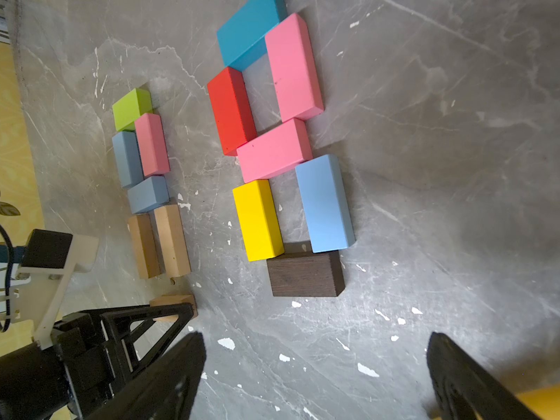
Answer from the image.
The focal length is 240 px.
[INFO] L/R of the pink block at (288, 40) w.r.t. gripper: Left
[INFO] Euclidean distance to the red block at (227, 92) from fingertips: 18 cm
[INFO] offset from gripper axis to the yellow block at (253, 197): Left 5 cm and up 1 cm
[INFO] vertical error from the gripper's centerline to the teal block at (241, 34), wrist view: Up 12 cm
[INFO] forward TCP travel left to the dark brown block at (304, 274): 8 cm
[INFO] vertical aim offset for the pink block at (288, 40), gripper frame: Up 11 cm
